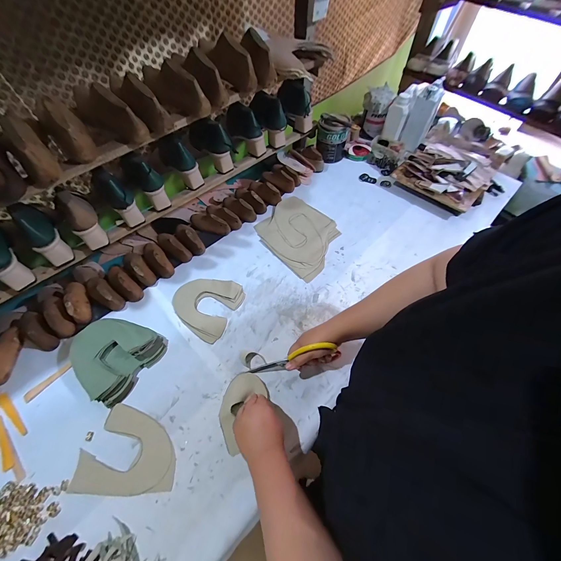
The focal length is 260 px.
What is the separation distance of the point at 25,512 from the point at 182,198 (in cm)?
74.8

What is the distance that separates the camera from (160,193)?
71.1cm

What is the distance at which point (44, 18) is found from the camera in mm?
595

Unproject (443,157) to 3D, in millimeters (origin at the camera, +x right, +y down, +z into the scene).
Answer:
(539, -408, 856)

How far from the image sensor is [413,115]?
3.034ft

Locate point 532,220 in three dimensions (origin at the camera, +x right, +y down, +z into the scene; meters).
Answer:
(0.266, -0.063, 0.273)

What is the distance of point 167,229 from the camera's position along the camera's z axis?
3.298ft

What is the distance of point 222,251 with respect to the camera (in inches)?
30.66

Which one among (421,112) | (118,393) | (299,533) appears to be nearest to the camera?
(299,533)

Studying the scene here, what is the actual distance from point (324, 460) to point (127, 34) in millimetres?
1145

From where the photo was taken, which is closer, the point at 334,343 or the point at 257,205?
the point at 334,343

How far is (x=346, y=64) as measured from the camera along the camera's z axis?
50.49 inches

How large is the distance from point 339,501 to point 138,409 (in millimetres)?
442

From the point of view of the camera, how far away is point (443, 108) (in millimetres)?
1335

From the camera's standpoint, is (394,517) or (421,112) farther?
(421,112)

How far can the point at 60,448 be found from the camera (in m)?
0.532

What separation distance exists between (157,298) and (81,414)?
0.979ft

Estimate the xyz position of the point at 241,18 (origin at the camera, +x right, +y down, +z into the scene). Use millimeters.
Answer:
(-132, -881, 869)

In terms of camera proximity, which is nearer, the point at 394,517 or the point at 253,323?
the point at 394,517

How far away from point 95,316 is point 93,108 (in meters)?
0.485

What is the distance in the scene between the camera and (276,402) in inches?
22.38

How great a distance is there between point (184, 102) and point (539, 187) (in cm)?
143.0

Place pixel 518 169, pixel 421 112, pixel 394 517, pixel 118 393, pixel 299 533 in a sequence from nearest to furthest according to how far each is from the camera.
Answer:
pixel 299 533
pixel 394 517
pixel 118 393
pixel 421 112
pixel 518 169
